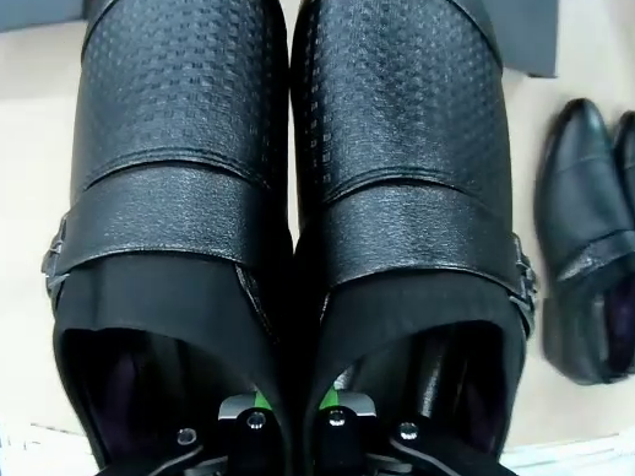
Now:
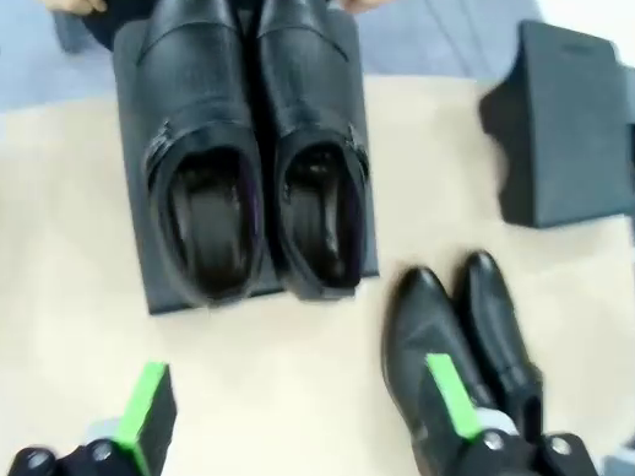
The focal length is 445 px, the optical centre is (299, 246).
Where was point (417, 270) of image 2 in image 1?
[583, 103]
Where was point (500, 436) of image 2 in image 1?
on the gripper
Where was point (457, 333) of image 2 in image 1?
[613, 176]
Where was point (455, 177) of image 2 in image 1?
[616, 44]
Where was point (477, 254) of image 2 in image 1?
out of view
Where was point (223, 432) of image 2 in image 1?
hidden
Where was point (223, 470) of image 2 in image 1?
hidden
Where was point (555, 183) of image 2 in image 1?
out of view
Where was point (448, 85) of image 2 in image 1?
out of view
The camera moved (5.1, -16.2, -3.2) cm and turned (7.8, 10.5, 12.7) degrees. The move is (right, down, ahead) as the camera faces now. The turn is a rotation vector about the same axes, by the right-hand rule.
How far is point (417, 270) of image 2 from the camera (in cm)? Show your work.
Match in image 1: (583, 103)
Lens distortion: too large to triangulate
Estimated depth: about 45.5 cm
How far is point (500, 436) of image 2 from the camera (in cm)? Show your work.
Match in image 1: it moves with the camera, so can't triangulate
Estimated depth: about 9.1 cm
